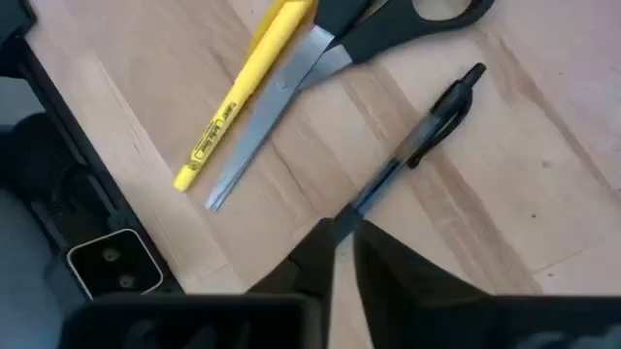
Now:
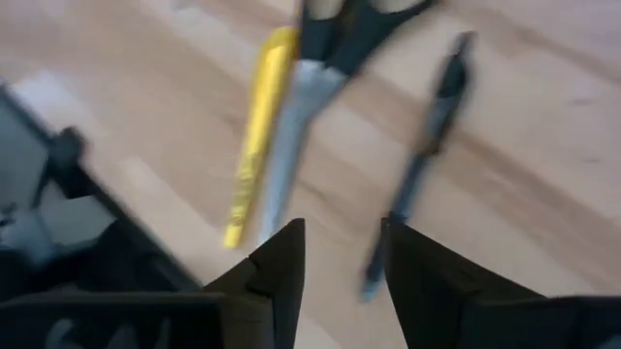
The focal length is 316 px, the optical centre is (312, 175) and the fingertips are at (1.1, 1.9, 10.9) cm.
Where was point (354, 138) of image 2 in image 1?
[340, 122]
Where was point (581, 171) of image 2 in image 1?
[522, 222]
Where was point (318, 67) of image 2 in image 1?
[330, 40]
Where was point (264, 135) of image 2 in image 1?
[251, 86]
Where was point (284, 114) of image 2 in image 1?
[279, 72]
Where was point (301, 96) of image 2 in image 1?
[304, 61]
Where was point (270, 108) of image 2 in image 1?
[268, 59]
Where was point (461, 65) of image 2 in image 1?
[467, 94]
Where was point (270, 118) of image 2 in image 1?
[263, 71]
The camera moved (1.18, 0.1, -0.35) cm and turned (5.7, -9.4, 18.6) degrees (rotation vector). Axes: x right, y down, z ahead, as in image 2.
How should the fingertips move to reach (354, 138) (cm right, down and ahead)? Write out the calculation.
Same point in image 1: (340, 122)
Lens distortion: small
Corrected for the turn = (340, 122) rotated by (-5.7, 9.4, -18.6) degrees = (378, 138)
Parallax in x = 378 - 354 = 24 px
Pixels from centre = 378 - 312 = 66 px
Depth = (focal length * move right - pixels from centre * move ahead) / parallax = (316 * 1.18 - 66 * (-0.35)) / 24 = (372.88 - (-23.1)) / 24 = 395.98 / 24 = 16.5 cm
Right of the camera = (x - centre x) * depth / focal length = (354 - 312) * 16.5 / 316 = 2.2 cm
Down from the camera = (y - centre y) * depth / focal length = (138 - 175) * 16.5 / 316 = -1.9 cm
From the fingertips = (right, down, depth) - fingertips = (2.2, -1.9, 16.5) - (1.1, 1.9, 10.9) = (1.1, -3.8, 5.6) cm
Between the fingers? no
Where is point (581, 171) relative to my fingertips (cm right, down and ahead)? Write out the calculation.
Same point in image 1: (522, 222)
Lens distortion: small
Corrected for the turn = (522, 222) rotated by (-5.7, 9.4, -18.6) degrees = (619, 173)
Parallax in x = 619 - 581 = 38 px
Pixels from centre = 619 - 312 = 307 px
Depth = (focal length * move right - pixels from centre * move ahead) / parallax = (316 * 1.18 - 307 * (-0.35)) / 38 = (372.88 - (-107.45)) / 38 = 480.33 / 38 = 12.6 cm
Right of the camera = (x - centre x) * depth / focal length = (581 - 312) * 12.6 / 316 = 10.7 cm
Down from the camera = (y - centre y) * depth / focal length = (171 - 175) * 12.6 / 316 = -0.2 cm
From the fingertips = (right, down, depth) - fingertips = (10.7, -0.2, 12.6) - (1.1, 1.9, 10.9) = (9.6, -2.1, 1.7) cm
Between the fingers? no
